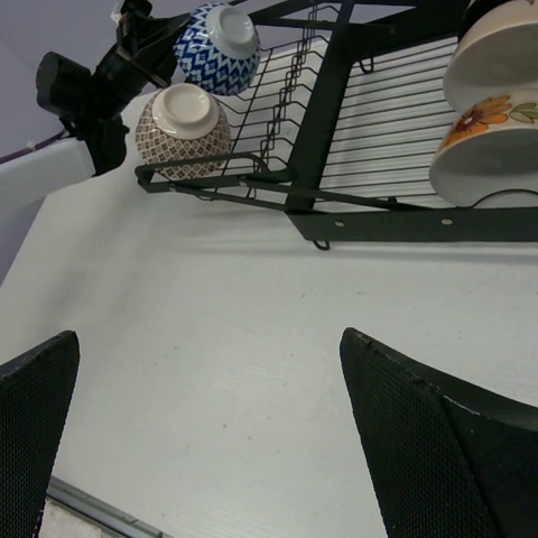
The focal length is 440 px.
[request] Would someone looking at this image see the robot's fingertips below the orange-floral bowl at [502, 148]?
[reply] yes
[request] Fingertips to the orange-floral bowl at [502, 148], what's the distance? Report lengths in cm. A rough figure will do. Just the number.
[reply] 31
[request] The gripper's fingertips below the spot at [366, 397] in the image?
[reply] no
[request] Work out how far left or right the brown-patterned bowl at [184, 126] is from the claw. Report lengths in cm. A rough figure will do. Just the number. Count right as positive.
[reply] -3
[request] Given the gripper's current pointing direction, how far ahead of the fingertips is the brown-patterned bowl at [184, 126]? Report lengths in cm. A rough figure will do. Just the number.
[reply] 34
